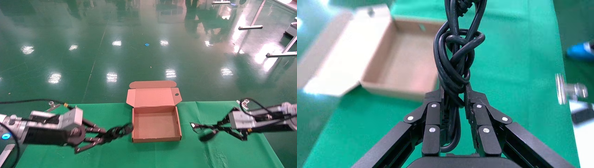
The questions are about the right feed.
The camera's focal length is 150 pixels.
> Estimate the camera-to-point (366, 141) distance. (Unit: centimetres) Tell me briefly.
In camera coordinates, point (366, 141) has a depth of 36.3 centimetres.
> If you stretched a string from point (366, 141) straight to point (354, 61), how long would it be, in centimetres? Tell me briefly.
As the crow flies, point (366, 141) to point (354, 61) is 23.5 centimetres.
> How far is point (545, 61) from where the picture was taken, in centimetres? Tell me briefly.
In this image, the depth of point (545, 61) is roughly 44.0 centimetres.
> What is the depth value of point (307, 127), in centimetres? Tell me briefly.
The camera is separated from point (307, 127) by 38.5 centimetres.
